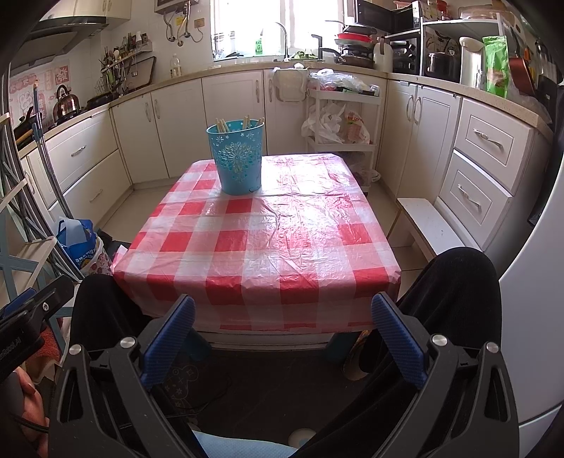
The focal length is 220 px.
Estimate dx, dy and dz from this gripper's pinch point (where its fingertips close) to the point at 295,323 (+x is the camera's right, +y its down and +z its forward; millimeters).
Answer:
(20, 112, 217)

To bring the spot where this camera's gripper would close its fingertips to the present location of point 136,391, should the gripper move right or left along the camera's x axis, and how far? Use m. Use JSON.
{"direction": "left", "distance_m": 0.046}

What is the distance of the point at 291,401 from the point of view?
496mm

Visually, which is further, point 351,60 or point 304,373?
point 351,60

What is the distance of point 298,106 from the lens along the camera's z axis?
1126 mm

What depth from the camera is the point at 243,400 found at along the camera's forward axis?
1.637 feet

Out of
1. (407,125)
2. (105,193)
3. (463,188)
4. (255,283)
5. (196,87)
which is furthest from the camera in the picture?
(105,193)

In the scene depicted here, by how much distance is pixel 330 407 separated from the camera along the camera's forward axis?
47.1 cm

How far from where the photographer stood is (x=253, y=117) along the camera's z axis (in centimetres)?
117.9

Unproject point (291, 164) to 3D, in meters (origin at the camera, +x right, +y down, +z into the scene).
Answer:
(0.027, -0.214, 0.628)

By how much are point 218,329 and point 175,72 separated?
188.4cm

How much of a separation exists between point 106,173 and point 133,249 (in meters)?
1.29

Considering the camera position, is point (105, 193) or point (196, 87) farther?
point (105, 193)

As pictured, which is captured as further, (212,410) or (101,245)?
(101,245)

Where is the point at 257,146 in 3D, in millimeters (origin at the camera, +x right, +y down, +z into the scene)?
(-55, -199, 452)

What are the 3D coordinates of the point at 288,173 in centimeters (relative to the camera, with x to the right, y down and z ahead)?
(1.5, -17.3, 58.3)

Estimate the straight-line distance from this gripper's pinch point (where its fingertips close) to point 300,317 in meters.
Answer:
0.23

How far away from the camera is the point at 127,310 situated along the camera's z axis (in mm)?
307

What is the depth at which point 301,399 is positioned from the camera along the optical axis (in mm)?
500

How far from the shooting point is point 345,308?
1.059 feet

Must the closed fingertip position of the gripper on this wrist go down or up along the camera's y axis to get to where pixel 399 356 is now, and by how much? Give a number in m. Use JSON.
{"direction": "down", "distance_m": 0.018}

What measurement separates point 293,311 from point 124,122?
165.4cm

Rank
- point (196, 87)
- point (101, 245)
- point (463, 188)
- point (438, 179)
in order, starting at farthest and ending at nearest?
1. point (196, 87)
2. point (438, 179)
3. point (101, 245)
4. point (463, 188)

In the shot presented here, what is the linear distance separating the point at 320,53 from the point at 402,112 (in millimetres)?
850

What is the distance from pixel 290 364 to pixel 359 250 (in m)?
0.46

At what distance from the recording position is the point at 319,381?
54.1 centimetres

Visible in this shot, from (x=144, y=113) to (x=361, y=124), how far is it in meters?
1.39
